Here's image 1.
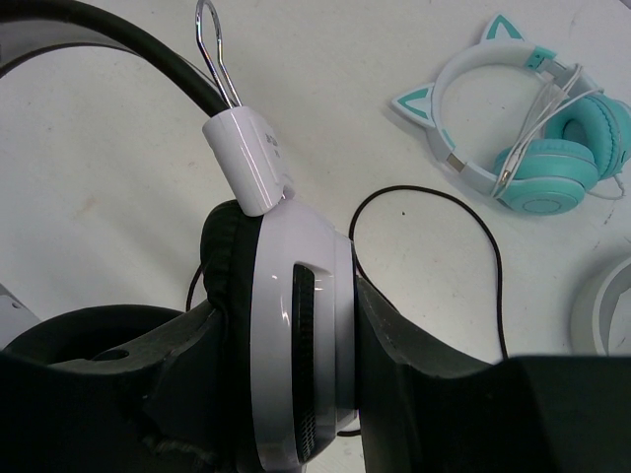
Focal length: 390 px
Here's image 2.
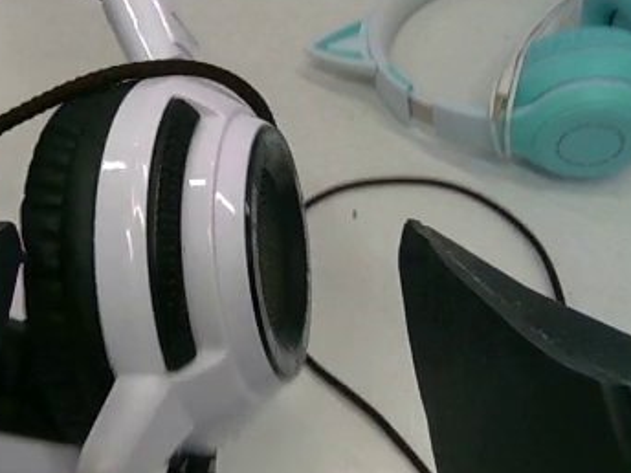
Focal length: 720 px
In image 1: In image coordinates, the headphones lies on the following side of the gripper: right.
